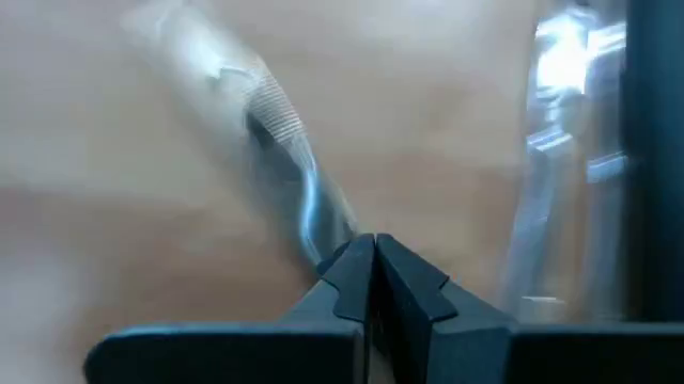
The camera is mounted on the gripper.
Q1. Depth to the surface at [76, 305], please.
A1. 3.4 inches

Q2. What depth would a depth sensor at the camera report for the surface at [68, 252]?
A2. 3.4 inches

Q3. Pick the nearer of the surface at [667, 73] and the surface at [98, 123].
A3. the surface at [98, 123]

Q4. What depth would a depth sensor at the camera report for the surface at [238, 28]?
A4. 4.3 inches

Q5. is the surface at [325, 37] further away than 3 inches from cam
Return a boolean.
A5. true

